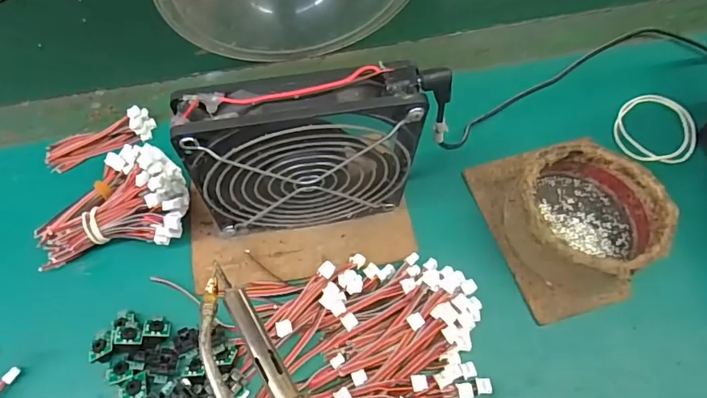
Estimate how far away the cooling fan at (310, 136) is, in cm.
26.2
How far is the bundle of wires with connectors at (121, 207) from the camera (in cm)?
30.6
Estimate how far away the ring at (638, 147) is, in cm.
34.5
